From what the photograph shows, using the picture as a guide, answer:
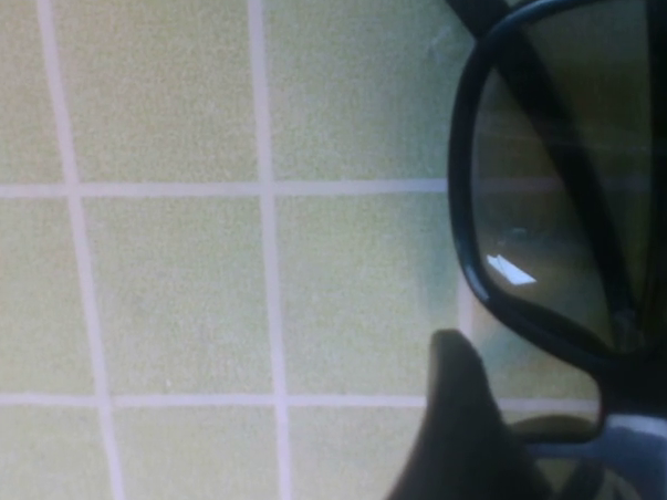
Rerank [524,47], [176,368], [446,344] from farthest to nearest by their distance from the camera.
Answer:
[176,368], [524,47], [446,344]

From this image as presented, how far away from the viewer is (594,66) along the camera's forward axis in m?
0.133

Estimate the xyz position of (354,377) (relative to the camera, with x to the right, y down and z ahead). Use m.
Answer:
(0.005, 0.030, 0.156)

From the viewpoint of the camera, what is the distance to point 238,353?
155 mm

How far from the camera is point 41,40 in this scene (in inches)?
5.41

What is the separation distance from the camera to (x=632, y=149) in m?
0.137

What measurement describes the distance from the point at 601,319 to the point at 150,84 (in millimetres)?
108

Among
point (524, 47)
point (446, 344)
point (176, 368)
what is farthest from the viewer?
point (176, 368)

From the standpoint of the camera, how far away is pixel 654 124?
0.444 ft

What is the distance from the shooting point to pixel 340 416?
0.521 ft

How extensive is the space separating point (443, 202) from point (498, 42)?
0.111ft

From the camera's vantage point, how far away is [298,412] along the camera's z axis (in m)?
0.159

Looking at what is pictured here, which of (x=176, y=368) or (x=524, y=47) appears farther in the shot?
(x=176, y=368)

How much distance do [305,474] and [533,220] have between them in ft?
0.265

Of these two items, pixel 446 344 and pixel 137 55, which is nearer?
pixel 446 344

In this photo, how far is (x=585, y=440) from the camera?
0.147 metres

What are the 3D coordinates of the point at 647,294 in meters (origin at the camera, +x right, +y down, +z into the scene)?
(0.065, 0.009, 0.141)

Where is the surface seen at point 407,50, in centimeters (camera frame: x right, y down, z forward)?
(1.5, -4.0, 13.6)

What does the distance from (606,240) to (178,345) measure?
0.097 metres

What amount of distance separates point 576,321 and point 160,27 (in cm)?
10.7

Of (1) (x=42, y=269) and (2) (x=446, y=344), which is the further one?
(1) (x=42, y=269)

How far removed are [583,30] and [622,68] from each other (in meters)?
0.011

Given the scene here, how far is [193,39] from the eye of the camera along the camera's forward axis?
0.137 metres
